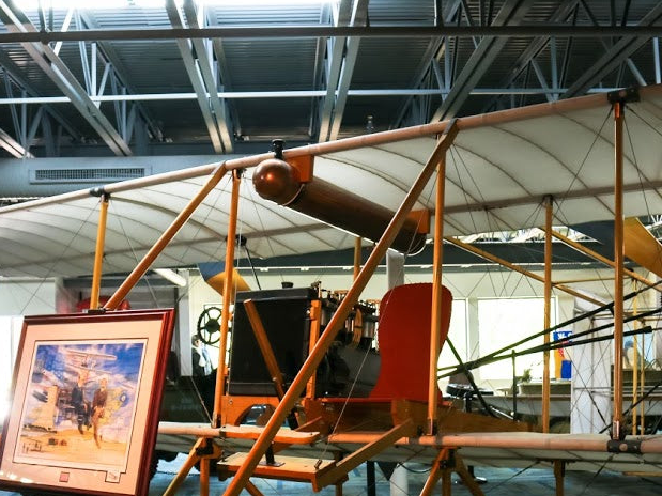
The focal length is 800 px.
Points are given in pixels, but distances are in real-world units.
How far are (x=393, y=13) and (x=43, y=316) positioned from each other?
5.86m

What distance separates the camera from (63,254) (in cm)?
779

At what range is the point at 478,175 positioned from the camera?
521cm

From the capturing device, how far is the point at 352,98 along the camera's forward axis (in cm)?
1131

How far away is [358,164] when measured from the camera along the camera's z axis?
16.6 ft

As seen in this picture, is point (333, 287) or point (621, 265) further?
point (333, 287)

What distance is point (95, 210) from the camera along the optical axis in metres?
6.19

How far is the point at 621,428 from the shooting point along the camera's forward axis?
354cm

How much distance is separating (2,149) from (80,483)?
364 inches

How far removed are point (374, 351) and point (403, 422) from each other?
1.23 m

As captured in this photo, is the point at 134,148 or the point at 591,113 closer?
the point at 591,113

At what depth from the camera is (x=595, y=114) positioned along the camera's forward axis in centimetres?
416

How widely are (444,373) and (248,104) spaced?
6.26 metres

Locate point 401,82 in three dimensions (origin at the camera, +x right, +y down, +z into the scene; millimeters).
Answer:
(900, -2115, 10534)

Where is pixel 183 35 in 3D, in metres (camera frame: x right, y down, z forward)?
(-1.17, -1.67, 6.40)

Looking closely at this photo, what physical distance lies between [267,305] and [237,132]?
650 centimetres

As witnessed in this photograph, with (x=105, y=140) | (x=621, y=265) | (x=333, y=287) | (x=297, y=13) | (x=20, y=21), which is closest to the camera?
(x=621, y=265)

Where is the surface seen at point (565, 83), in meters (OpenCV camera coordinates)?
(3.01, -2.10, 10.62)

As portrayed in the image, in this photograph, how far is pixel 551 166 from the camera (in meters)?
5.00

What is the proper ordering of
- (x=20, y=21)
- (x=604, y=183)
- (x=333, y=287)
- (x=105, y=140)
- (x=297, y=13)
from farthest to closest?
(x=333, y=287)
(x=105, y=140)
(x=297, y=13)
(x=20, y=21)
(x=604, y=183)

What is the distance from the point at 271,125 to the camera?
12.3m

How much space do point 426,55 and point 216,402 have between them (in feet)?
20.5

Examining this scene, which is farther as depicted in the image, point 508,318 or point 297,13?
point 508,318
